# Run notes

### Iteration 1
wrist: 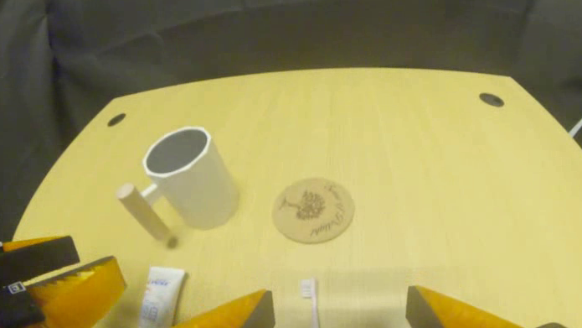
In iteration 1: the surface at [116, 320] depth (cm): 21.2

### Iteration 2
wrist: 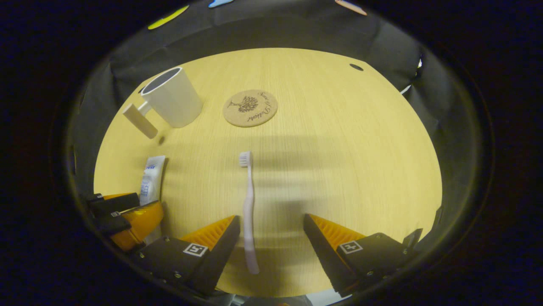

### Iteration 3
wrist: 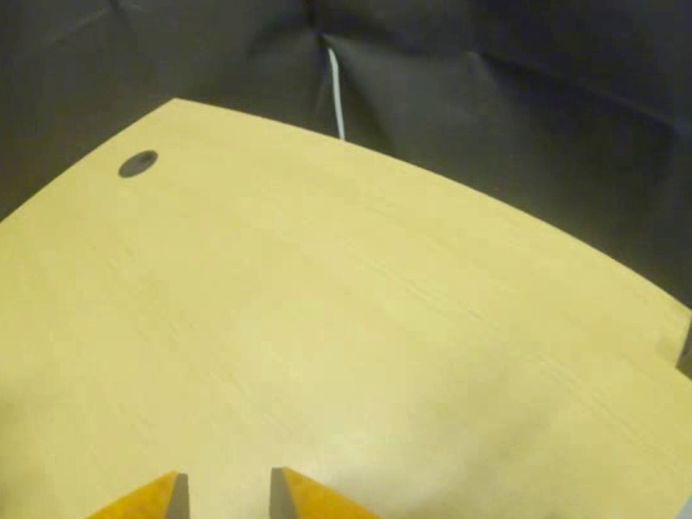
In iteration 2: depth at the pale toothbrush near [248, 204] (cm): 16.9
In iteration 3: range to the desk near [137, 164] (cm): 50.3
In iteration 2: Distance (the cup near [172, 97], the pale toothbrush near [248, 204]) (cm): 22.2
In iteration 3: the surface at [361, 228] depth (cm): 34.4
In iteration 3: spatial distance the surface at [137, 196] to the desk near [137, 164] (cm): 8.9
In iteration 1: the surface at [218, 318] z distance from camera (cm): 10.5
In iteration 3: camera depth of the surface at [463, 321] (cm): 27.1
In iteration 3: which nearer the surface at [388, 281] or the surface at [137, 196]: surface at [388, 281]
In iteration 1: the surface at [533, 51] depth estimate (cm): 43.8
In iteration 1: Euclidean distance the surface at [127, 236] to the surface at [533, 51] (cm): 94.4
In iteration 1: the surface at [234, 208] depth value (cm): 30.7
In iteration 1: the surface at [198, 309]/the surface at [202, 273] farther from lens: surface at [202, 273]
